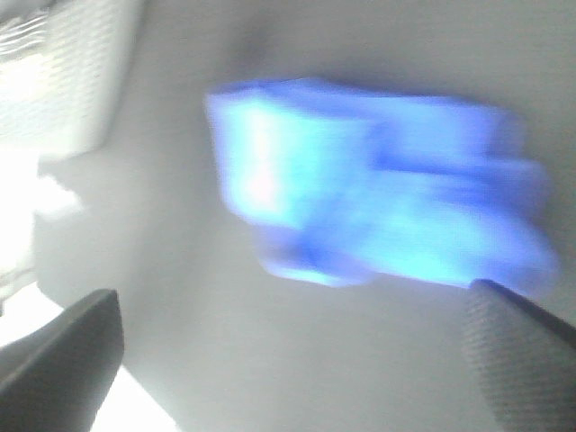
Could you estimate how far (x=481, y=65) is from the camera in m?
0.236

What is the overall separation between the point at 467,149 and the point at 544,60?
5.4 centimetres

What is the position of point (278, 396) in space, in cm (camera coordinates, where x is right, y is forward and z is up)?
(-0.8, 35.9, -15.5)

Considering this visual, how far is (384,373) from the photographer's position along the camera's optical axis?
29.2 centimetres

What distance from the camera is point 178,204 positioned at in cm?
41.9

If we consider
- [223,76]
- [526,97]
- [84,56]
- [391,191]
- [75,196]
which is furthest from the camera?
[75,196]

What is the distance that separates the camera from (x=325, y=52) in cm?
29.6

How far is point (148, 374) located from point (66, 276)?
0.196m

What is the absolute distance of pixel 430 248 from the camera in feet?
0.849

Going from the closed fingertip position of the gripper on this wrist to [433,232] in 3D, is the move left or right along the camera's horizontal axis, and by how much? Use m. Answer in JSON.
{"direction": "right", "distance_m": 0.082}

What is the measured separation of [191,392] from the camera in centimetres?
43.8

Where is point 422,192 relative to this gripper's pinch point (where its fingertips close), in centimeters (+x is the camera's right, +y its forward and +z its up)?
(7.7, 13.8, 3.6)

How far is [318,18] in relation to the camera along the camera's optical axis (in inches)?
11.70

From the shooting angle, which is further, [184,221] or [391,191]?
[184,221]

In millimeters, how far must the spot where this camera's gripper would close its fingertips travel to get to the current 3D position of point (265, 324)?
249

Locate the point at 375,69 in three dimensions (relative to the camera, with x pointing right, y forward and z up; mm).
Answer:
(53, 275, 79)

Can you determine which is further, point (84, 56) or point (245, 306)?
point (84, 56)

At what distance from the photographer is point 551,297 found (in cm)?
22.5

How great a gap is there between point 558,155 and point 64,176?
1.758ft

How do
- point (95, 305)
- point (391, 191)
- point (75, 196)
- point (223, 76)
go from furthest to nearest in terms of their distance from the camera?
point (75, 196), point (223, 76), point (391, 191), point (95, 305)

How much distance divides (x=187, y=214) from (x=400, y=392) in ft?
0.761

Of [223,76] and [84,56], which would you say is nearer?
[223,76]

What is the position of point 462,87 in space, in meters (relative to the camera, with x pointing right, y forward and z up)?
(0.093, 0.243, 0.060)

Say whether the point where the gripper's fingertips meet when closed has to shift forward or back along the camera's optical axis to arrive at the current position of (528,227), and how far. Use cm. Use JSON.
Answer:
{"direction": "forward", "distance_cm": 10.8}

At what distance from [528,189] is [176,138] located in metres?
0.292

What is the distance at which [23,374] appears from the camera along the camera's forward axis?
7.9cm

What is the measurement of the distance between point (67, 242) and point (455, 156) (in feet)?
1.652
